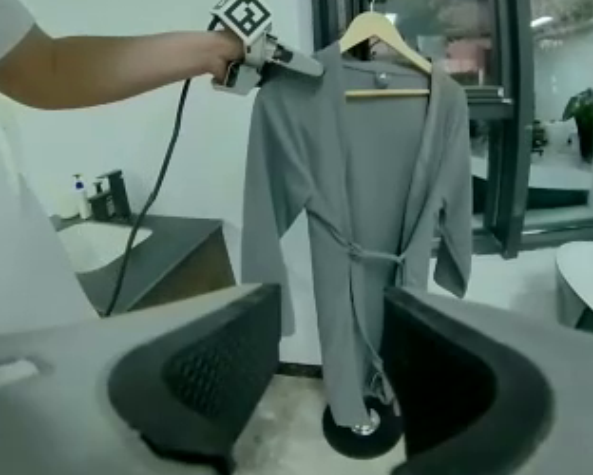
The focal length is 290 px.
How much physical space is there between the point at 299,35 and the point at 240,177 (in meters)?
0.47

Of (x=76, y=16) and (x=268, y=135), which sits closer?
(x=268, y=135)

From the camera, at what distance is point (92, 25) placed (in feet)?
2.43

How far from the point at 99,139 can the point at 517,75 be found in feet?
5.11

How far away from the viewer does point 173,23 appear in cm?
69.2

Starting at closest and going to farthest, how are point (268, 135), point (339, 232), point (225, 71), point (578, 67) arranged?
point (225, 71) < point (268, 135) < point (339, 232) < point (578, 67)

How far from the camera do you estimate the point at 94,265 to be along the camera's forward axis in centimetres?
73.7

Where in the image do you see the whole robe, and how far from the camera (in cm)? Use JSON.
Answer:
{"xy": [360, 190], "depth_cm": 55.7}

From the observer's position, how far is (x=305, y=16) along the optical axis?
26.78 inches

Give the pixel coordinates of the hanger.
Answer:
(373, 23)

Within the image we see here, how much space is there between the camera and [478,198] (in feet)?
3.93

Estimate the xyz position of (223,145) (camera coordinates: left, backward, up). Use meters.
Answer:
(0.230, -0.844, 0.271)

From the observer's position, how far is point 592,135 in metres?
0.86

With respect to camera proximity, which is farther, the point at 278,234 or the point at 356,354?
the point at 356,354

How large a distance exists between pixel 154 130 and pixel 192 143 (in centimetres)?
14.9

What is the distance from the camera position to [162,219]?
0.97 m

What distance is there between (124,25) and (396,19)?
975 millimetres

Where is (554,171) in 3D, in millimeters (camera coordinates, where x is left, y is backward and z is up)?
(-1162, -991, 214)

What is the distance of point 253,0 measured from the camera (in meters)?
0.32
